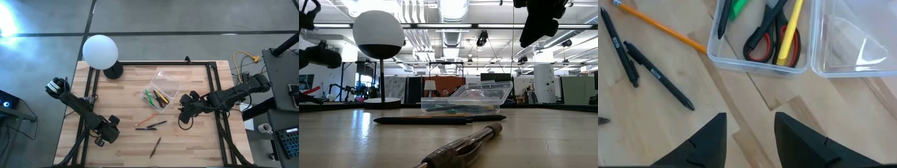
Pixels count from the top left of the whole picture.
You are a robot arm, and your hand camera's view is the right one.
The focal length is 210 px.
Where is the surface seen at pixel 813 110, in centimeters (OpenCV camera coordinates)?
(8.4, 3.4, 27.1)

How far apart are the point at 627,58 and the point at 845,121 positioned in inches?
12.01

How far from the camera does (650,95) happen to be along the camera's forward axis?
0.277 m

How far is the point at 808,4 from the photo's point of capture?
1.028ft

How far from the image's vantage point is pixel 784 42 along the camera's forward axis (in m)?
0.276

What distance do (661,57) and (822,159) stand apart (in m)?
0.278

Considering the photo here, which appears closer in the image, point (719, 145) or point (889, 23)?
point (719, 145)

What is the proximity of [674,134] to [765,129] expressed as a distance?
0.389 ft

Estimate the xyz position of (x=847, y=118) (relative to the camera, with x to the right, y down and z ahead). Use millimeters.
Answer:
(126, 44, 268)

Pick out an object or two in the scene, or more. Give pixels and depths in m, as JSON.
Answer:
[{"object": "yellow pencil", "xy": [794, 20], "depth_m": 0.283}]

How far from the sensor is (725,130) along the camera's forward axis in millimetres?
91

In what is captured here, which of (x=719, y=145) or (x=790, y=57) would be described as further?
(x=790, y=57)

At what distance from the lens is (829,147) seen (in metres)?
0.069

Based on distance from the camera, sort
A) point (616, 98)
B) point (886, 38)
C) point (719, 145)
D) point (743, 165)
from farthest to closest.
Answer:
point (886, 38) → point (616, 98) → point (743, 165) → point (719, 145)

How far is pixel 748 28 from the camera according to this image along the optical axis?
303 mm

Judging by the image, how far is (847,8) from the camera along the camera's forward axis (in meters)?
0.311

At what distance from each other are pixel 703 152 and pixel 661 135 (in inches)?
8.99

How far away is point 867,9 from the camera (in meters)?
0.310
